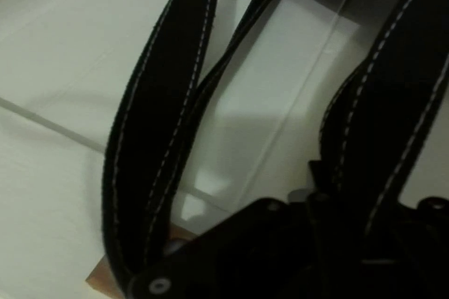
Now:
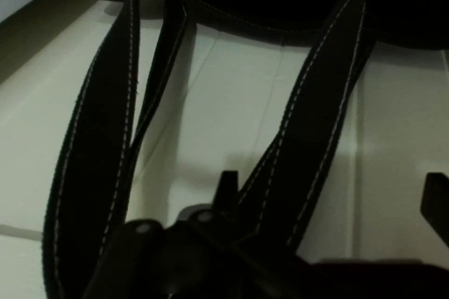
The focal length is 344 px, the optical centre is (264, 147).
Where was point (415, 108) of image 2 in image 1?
[446, 121]
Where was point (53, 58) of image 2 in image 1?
out of view
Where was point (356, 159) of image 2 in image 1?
hidden
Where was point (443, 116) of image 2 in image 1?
out of view
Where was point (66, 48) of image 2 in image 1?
out of view
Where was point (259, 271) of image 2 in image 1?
on the gripper
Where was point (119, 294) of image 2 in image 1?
on the gripper
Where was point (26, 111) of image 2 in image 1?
[70, 5]
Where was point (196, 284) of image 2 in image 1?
on the gripper
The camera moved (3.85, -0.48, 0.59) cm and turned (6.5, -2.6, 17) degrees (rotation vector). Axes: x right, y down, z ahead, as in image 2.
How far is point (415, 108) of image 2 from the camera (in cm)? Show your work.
In image 1: (446, 121)
Lens distortion: small
Without the rotation = (446, 121) rotated by (-6.5, 2.6, -17) degrees = (454, 104)
Disparity in x = 454 - 415 = 39 px
Pixels from centre = 454 - 264 = 190 px
Depth = (focal length * move right - pixels from centre * move ahead) / disparity = (344 * 3.85 - 190 * 0.59) / 39 = (1324.4 - 112.1) / 39 = 1212.3 / 39 = 31.1 cm
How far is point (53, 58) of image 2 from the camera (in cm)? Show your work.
In image 1: out of view, so can't triangulate
Estimated depth: about 38.7 cm
